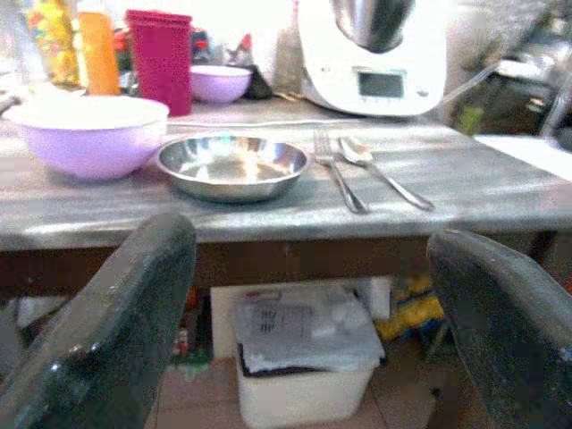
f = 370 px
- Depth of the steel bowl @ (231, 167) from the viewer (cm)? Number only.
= 40.8
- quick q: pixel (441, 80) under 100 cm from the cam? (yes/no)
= Yes.
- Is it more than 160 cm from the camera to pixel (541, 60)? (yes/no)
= No.
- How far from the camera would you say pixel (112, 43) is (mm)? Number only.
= 602
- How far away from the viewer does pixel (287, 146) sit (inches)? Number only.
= 16.4
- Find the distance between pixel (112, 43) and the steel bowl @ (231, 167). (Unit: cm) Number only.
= 38.3
